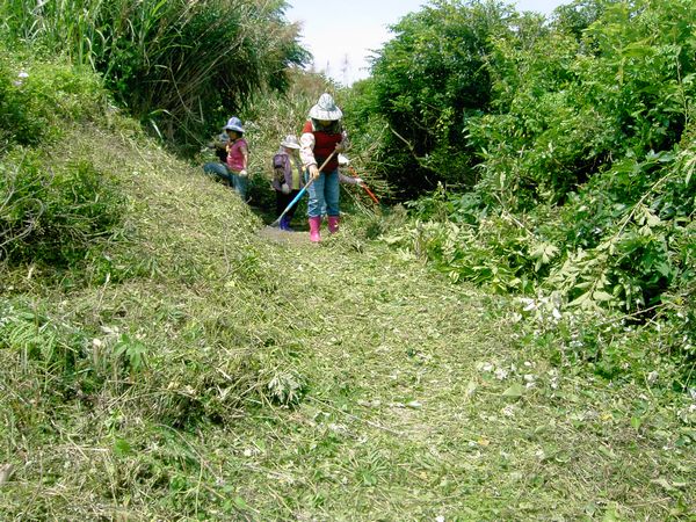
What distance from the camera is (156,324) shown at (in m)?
3.77

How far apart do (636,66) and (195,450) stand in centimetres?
400

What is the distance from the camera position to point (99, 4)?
24.3 ft

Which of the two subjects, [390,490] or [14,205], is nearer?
[390,490]

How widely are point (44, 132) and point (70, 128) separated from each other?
73cm

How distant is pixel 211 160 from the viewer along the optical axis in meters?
8.93

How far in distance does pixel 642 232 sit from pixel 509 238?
4.60ft

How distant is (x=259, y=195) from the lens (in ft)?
31.9

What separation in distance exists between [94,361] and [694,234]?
3309mm

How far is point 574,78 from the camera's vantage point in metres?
6.52

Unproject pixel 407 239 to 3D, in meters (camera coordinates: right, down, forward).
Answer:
(0.57, -0.21, 6.79)

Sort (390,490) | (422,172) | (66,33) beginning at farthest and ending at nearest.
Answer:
(422,172) → (66,33) → (390,490)

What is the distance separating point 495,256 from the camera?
19.1 feet

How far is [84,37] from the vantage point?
742cm

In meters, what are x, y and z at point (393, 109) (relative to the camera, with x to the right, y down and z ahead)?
(0.61, -2.01, 9.38)

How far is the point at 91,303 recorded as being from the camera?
3.78 m

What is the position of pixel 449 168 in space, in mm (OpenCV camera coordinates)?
(1281, -1164, 8906)

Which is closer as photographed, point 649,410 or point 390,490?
point 390,490

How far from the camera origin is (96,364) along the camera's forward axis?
323 cm

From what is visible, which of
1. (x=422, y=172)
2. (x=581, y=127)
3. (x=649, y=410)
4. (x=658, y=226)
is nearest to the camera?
(x=649, y=410)

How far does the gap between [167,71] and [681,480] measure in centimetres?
693

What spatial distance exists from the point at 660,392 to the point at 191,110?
6.61 m

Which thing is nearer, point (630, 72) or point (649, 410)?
point (649, 410)
